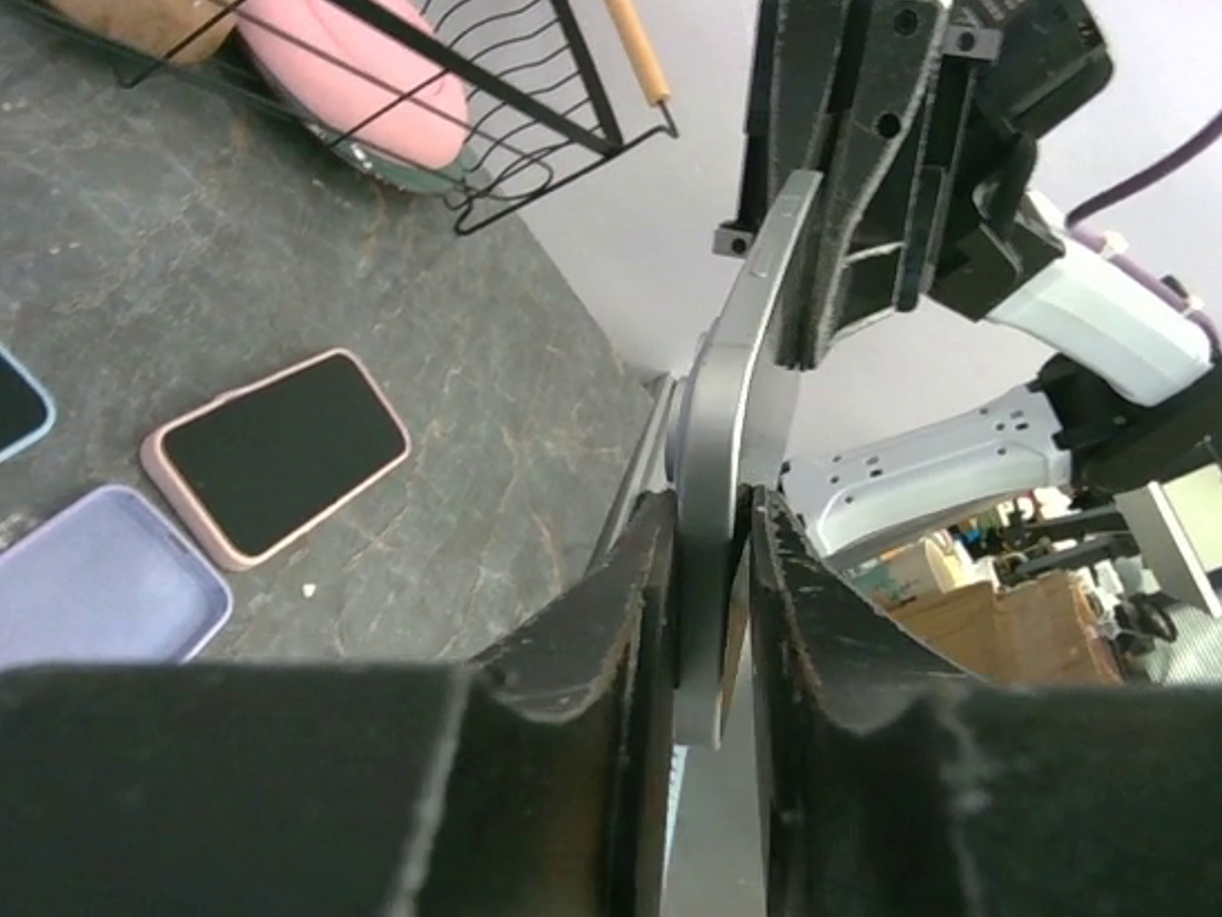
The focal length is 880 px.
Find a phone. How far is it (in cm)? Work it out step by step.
Location: (253, 467)
Opposite edges: (236, 391), (324, 517)
Apparent size = √((324 − 236)² + (517 − 391)²) = 154 px
True size ≈ 7.6 cm
Distance = focal length × true size / apparent size = 880 × 7.6 / 154 = 43.4 cm
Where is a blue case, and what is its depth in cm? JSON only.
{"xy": [5, 454], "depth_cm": 32.7}
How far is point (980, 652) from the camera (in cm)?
83.5
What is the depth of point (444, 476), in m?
0.56
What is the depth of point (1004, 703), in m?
0.03
